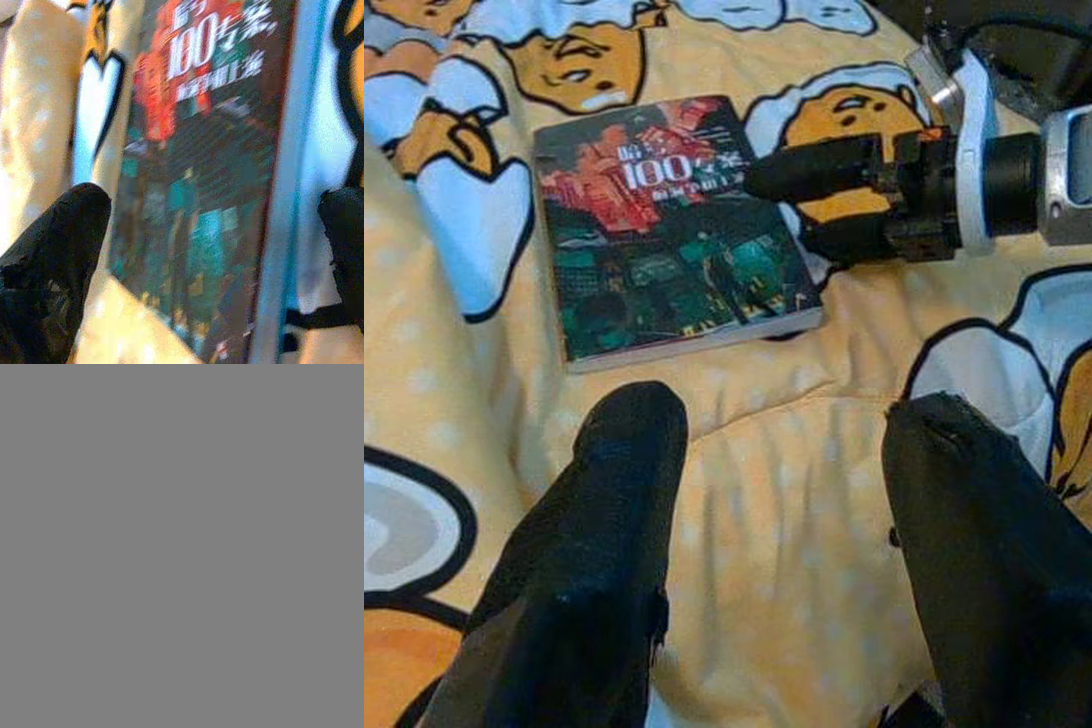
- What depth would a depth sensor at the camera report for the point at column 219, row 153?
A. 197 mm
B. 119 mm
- B
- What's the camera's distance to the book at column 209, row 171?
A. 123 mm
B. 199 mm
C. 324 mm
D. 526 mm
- A
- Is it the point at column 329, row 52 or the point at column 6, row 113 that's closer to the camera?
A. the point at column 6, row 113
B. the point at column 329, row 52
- B
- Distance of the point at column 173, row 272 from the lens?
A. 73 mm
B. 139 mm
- B
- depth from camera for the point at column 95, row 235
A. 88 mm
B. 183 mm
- A
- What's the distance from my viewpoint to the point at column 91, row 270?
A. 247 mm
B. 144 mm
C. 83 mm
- C
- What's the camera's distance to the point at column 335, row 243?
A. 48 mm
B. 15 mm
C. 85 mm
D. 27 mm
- C
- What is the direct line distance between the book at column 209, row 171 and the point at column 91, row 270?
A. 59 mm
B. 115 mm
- A
